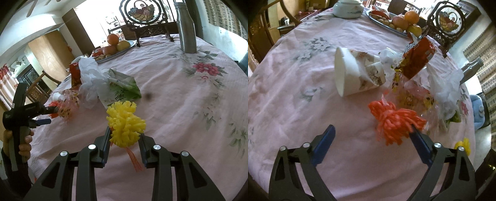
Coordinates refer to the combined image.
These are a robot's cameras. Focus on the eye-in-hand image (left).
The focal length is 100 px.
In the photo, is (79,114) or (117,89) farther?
(79,114)

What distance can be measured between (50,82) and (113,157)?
235.6 centimetres

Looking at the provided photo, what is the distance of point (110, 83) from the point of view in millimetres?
186

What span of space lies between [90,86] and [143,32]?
504mm

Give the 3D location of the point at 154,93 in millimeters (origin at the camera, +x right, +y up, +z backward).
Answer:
(64, 26, -194)

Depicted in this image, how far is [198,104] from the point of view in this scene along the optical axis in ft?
0.435

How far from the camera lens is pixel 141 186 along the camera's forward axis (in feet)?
0.299

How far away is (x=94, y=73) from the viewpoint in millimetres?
192

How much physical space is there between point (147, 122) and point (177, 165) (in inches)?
3.92

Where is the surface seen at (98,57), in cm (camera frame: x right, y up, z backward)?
(-15.1, 28.0, -49.6)

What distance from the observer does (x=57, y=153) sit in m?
0.174

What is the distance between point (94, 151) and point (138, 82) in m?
0.204

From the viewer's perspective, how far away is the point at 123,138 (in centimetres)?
9.2

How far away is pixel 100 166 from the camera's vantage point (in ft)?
0.210

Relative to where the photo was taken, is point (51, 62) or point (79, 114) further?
point (51, 62)

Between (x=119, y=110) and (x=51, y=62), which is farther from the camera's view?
(x=51, y=62)

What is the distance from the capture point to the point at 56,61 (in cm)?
164.5
